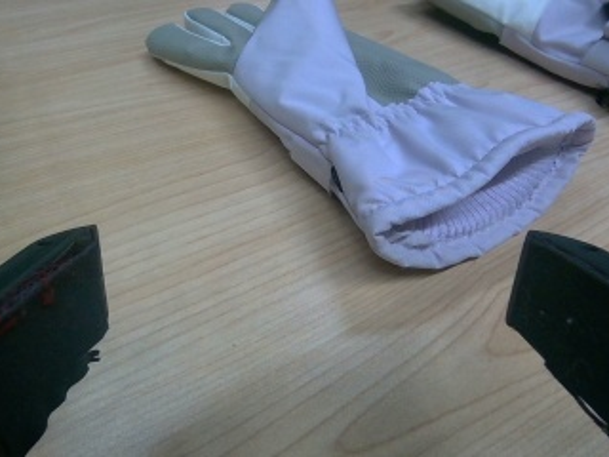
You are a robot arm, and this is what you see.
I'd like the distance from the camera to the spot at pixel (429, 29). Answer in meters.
0.330 m

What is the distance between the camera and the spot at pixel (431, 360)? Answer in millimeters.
134 mm

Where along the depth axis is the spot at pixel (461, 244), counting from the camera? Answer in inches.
6.2 in

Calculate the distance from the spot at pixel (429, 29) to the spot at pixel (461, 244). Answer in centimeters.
23.9 cm

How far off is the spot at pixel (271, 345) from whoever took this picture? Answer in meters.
0.132 m

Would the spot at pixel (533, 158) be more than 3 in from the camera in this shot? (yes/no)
yes

